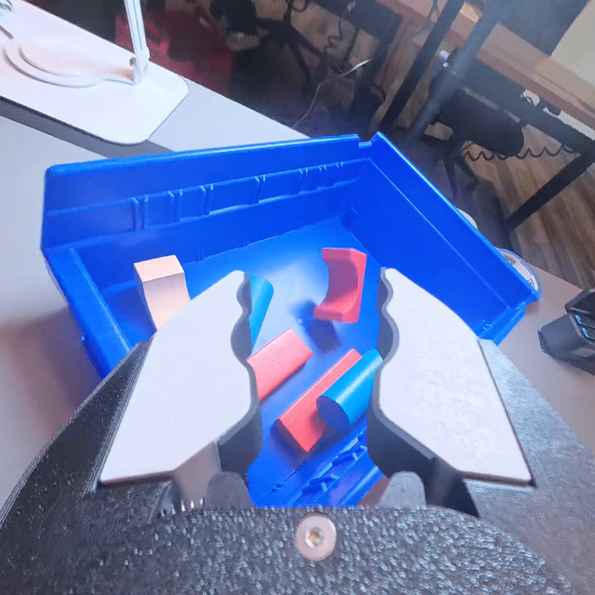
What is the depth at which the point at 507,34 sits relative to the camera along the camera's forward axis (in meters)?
1.644

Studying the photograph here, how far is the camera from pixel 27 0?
158.9 centimetres

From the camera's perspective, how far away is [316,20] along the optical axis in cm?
283.6

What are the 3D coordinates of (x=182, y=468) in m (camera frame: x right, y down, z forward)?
(-0.020, 0.031, 0.064)

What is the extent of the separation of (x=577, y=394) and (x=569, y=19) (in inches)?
87.02

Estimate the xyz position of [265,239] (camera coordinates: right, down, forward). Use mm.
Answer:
(-30, -58, 345)

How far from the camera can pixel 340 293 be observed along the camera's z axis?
0.291 m

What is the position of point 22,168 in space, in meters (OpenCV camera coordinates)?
(-0.226, -0.106, 0.298)

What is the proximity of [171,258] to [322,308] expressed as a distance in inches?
4.93

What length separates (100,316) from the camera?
0.201 metres

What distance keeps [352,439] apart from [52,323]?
0.215m

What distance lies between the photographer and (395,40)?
1.455 m

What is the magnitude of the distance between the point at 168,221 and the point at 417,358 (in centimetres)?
21.8

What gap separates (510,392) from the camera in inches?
2.93

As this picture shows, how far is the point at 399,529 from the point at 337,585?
1.1 centimetres

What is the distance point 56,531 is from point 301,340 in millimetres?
223

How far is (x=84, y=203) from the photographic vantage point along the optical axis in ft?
0.672

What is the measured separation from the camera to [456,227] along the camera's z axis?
30.8 centimetres
